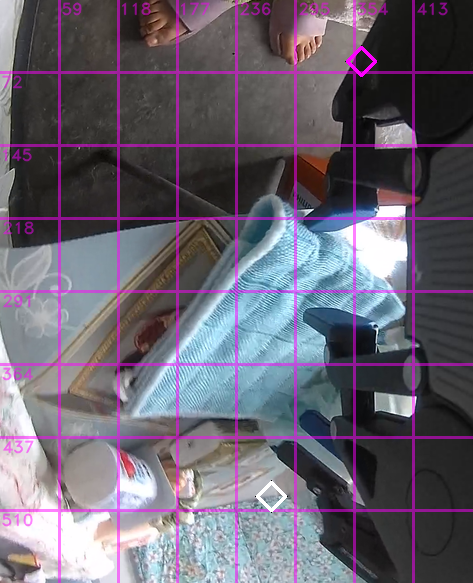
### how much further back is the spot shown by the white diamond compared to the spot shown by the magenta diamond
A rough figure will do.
About 1758 millimetres further away.

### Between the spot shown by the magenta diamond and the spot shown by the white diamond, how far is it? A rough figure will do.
Close to 2205 millimetres.

